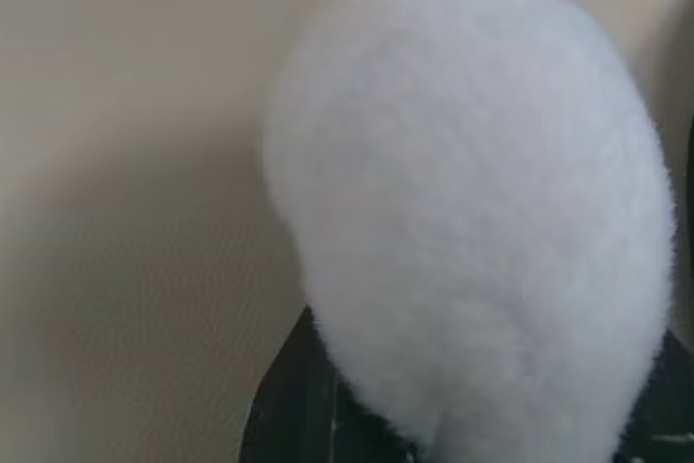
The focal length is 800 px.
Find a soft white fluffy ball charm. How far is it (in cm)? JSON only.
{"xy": [464, 284], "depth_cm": 5.6}
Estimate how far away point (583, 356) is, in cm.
5.8
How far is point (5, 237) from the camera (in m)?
0.107
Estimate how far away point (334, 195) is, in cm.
6.1
